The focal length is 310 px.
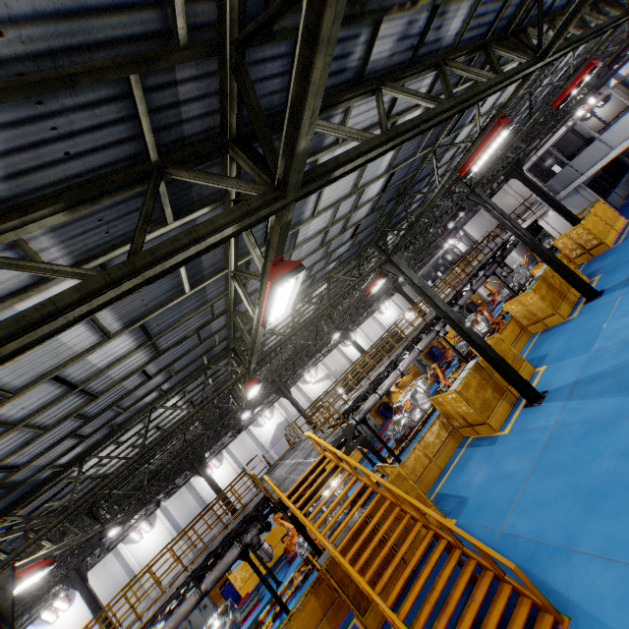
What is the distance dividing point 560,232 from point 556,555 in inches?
1167

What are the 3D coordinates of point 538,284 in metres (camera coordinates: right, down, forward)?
(11.94, -1.60, 16.80)

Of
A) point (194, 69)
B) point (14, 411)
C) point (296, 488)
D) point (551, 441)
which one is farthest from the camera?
point (296, 488)

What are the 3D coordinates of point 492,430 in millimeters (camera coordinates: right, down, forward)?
(7192, 4695, 12680)

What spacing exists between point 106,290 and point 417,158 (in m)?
9.77

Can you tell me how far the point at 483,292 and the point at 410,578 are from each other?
1151 inches

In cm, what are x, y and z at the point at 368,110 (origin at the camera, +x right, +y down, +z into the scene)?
(95, -363, 560)

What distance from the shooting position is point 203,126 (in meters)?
3.45

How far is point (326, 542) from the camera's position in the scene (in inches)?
317

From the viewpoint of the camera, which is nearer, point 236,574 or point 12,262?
point 12,262

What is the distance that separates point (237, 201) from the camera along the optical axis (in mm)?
4457

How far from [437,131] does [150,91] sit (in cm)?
874

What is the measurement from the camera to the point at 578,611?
5.82 m

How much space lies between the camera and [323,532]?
9.27 m

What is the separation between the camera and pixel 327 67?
7.93ft

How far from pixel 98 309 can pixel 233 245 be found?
3.06 m

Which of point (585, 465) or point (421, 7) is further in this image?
point (585, 465)

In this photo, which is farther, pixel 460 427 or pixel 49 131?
pixel 460 427

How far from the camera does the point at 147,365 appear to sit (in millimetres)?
6930

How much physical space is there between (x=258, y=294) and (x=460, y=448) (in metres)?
12.5

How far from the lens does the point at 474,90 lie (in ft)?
18.4

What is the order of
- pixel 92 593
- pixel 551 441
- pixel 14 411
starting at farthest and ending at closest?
1. pixel 92 593
2. pixel 551 441
3. pixel 14 411

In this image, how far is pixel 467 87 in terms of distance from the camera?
26.7 ft
